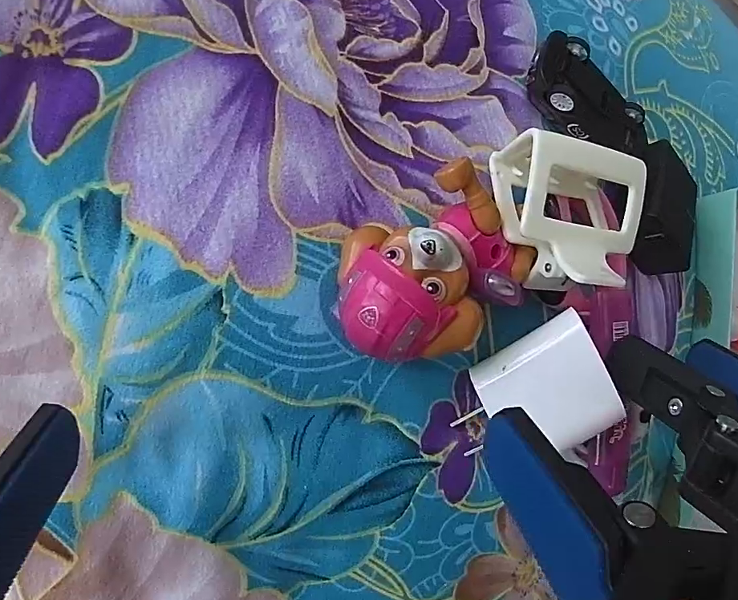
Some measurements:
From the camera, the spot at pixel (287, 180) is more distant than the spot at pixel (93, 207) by 23 mm.
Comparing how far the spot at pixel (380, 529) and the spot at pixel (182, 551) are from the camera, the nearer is the spot at pixel (182, 551).
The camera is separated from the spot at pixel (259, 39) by 148 mm.
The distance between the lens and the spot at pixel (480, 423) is 176 mm.
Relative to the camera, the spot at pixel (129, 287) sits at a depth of 130 mm.
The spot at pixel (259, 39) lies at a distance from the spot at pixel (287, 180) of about 52 mm.
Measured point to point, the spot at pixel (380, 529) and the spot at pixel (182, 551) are 67 mm apart.
